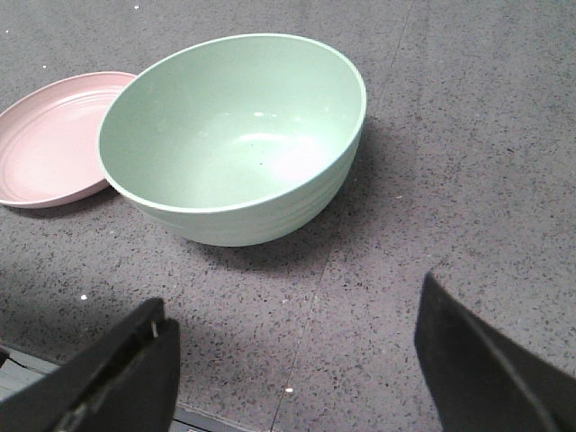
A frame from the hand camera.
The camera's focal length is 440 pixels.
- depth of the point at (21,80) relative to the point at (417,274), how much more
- 261 mm
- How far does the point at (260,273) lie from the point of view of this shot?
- 340 mm
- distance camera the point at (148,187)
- 347 mm
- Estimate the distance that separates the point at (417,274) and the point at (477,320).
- 234 mm
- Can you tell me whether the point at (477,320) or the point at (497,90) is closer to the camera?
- The point at (477,320)
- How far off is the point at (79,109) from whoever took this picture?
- 507 mm
